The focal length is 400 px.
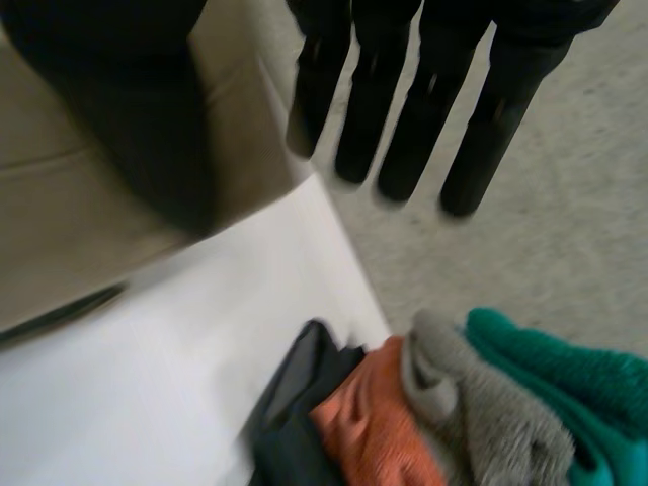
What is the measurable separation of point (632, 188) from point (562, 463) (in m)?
0.480

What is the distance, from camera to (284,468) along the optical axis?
20.8 centimetres

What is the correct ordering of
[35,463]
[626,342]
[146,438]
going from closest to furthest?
[35,463], [146,438], [626,342]

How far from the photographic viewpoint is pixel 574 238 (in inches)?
21.46

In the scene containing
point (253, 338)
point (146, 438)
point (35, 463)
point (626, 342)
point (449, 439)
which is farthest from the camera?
point (626, 342)

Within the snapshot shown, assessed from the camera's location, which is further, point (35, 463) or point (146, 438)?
point (146, 438)

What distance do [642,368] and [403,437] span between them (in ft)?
0.398

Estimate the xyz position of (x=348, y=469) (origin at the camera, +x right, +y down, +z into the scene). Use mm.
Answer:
(16, 126, 218)

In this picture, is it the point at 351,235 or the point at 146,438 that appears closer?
the point at 146,438

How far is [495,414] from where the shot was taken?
0.201m

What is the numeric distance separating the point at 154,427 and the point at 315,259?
0.289 m

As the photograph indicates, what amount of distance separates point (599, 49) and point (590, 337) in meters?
0.389

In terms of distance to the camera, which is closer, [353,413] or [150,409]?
[150,409]

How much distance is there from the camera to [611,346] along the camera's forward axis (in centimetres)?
56.7

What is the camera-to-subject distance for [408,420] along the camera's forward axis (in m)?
0.216

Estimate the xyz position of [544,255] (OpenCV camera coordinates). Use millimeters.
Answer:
(316, 22, 561)

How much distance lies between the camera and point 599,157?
1.688ft

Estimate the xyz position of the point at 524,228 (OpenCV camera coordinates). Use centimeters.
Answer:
(28.7, -1.6, 55.8)

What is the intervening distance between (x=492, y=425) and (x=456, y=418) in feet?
0.072

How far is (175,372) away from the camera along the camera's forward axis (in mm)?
205

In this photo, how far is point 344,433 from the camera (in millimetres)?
227

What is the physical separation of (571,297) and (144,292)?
1.897 feet

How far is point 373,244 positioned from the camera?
0.618m
